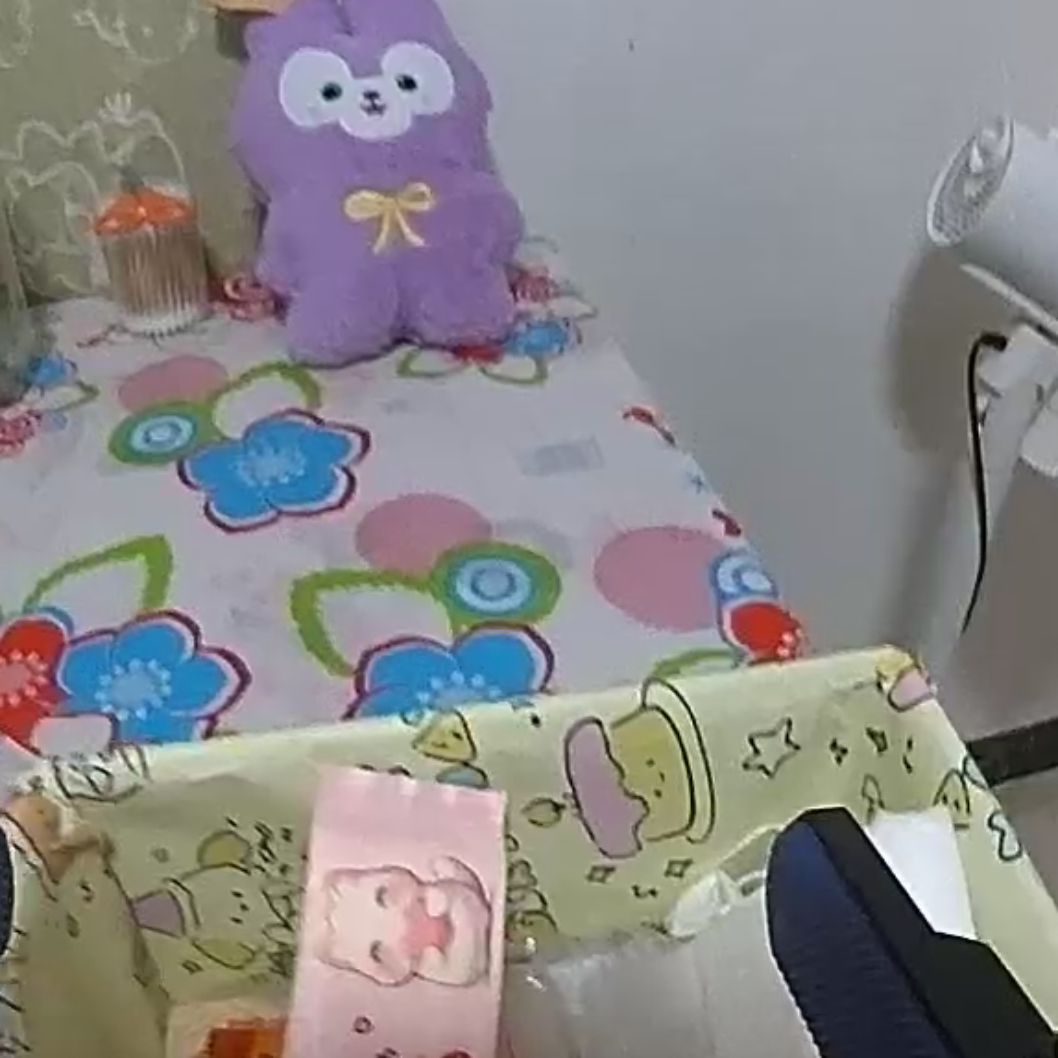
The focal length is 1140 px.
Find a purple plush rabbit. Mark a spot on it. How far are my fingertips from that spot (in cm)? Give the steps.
Where the fingertips would meet: at (395, 836), depth ≈ 12.9 cm
Purple plush rabbit: at (379, 180), depth ≈ 55.1 cm
Ahead = object depth − fingertip depth = 55.1 − 12.9 = 42.2 cm
Right of the fingertips ≈ -0.4 cm
Down from the fingertips ≈ -20.7 cm
Total distance = √(ahead² + right² + down²) = √(42.2² + (-0.4)² + (-20.7)²) = 47.0 cm
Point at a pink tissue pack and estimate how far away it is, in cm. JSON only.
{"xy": [405, 994], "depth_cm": 20.3}
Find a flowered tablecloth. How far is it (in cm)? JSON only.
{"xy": [211, 456], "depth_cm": 51.4}
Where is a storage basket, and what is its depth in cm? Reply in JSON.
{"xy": [783, 732], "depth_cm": 23.6}
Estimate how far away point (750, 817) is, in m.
0.247
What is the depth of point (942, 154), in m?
0.715
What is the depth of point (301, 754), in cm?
22.9
